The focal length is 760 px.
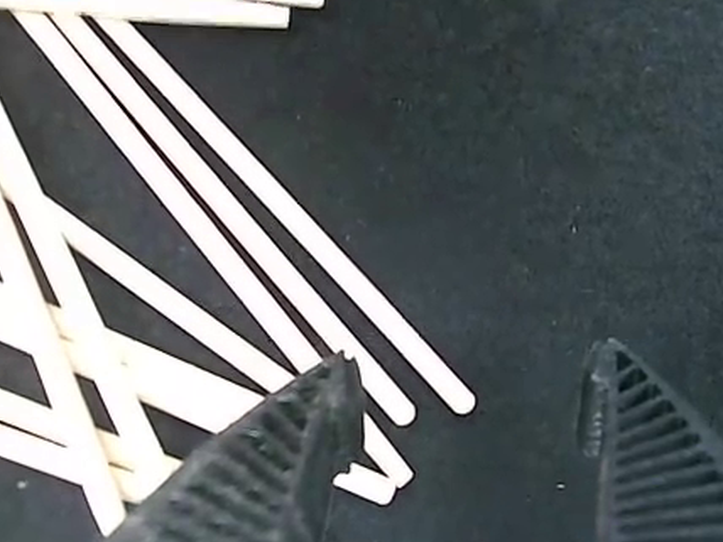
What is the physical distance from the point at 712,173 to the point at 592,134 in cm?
3.5

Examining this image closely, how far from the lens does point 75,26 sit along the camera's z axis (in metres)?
0.194

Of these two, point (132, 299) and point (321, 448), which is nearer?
point (321, 448)

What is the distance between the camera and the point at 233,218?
7.27 inches

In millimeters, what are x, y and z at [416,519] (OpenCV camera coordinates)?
(12, 56, 170)

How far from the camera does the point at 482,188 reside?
193mm

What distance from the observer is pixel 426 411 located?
0.177 meters

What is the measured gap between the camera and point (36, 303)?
17.2 centimetres

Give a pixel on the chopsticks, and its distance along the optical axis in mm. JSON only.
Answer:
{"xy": [147, 203], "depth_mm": 185}

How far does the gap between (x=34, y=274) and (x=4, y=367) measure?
0.021 metres

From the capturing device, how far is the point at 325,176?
0.625ft

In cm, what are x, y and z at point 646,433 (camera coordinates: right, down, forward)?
(4.1, 2.4, 10.7)

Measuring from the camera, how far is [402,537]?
16.8 centimetres

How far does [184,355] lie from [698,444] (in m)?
0.114

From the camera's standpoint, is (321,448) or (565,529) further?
(565,529)

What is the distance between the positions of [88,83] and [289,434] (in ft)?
0.387

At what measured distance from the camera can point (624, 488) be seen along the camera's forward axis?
9.7cm
